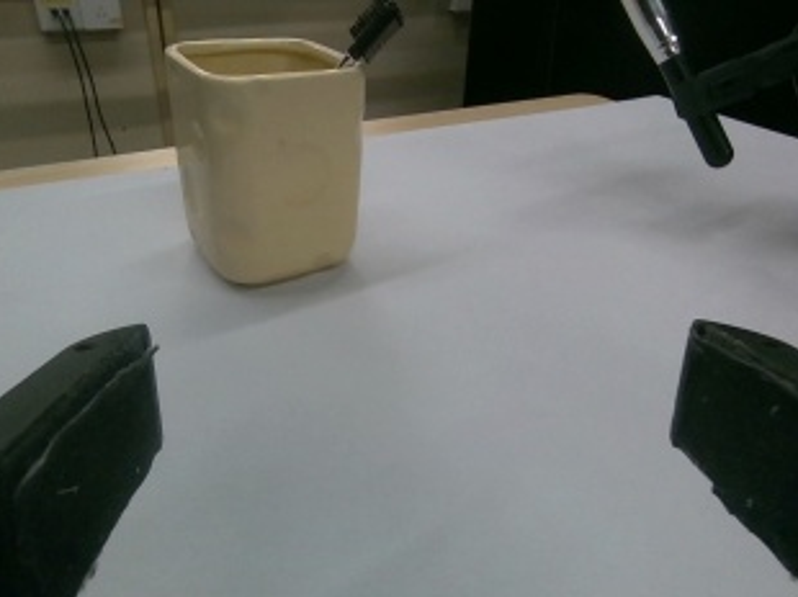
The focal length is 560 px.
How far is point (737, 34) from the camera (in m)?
1.078
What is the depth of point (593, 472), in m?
0.210
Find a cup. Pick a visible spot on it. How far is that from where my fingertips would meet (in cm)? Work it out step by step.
Where the fingertips would meet: at (412, 340), depth ≈ 11.2 cm
Cup: at (271, 155), depth ≈ 25.4 cm
Forward = object depth − fingertip depth = 25.4 − 11.2 = 14.2 cm
Right of the fingertips ≈ -5.1 cm
Down from the fingertips ≈ -7.6 cm
Total distance = √(forward² + right² + down²) = √(14.2² + (-5.1)² + (-7.6)²) = 16.9 cm
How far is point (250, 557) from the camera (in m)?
0.175
